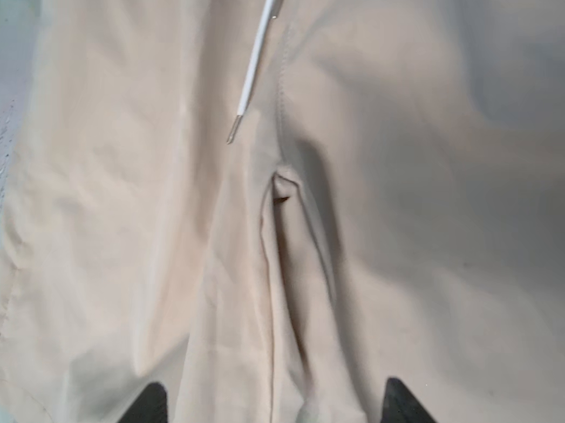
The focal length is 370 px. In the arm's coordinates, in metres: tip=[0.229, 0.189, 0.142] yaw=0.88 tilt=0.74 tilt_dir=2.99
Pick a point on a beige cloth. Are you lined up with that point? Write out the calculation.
Beige cloth: at (480, 213)
Spot straight below the gripper: (357, 316)
Error right in the picture ~ 0.065 m
Error up in the picture ~ 0.052 m
Picture right, in the arm's axes = (cos(yaw), sin(yaw)) = (cos(0.88), sin(0.88)) = (0.637, 0.771)
Picture up, in the arm's axes = (-sin(yaw), cos(yaw)) = (-0.771, 0.637)
Move = error right * picture right + error up * picture up = 0.065 * (0.637, 0.771) + 0.052 * (-0.771, 0.637) = (0.001, 0.083) m
Target = tip + move = (0.229, 0.189) + (0.001, 0.083) = (0.230, 0.272) m
Length of the move = sqrt(0.001**2 + 0.083**2) = 0.083 m
Lined up (within 0.02 m)? 0.083 >= 0.02, so no
